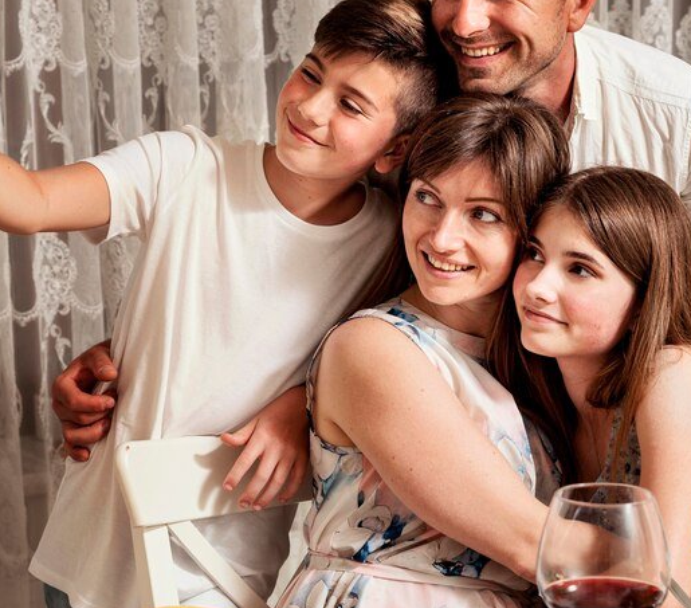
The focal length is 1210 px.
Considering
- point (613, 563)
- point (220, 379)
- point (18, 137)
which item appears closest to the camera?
point (613, 563)

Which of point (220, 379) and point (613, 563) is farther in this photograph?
point (220, 379)

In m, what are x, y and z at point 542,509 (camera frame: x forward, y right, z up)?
(1.44, 0.23, -0.24)

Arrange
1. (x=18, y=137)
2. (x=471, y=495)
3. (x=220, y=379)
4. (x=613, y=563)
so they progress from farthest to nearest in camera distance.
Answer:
(x=18, y=137)
(x=220, y=379)
(x=471, y=495)
(x=613, y=563)

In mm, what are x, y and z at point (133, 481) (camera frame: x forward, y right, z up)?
(1501, -262, -219)

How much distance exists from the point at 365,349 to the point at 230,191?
0.42 meters

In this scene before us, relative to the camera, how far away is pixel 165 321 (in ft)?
5.84

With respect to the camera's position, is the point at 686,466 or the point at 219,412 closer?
the point at 686,466

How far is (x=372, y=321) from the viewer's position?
1566 millimetres

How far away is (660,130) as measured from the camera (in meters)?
2.00

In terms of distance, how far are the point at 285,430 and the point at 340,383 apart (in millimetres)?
153

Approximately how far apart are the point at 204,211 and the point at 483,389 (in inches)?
20.0

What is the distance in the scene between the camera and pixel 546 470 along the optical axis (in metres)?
1.66

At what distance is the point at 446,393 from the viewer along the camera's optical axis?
149cm

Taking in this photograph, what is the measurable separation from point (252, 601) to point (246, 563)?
0.42ft

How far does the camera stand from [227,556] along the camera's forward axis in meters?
1.81

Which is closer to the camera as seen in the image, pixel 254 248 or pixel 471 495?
pixel 471 495

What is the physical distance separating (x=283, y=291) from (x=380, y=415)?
360 mm

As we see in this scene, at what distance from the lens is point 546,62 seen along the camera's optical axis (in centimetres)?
187

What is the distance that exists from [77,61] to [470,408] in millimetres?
1168

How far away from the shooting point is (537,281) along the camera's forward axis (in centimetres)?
155

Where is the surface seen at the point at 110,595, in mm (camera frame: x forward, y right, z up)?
(1826, -353, -438)

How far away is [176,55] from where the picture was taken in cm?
240
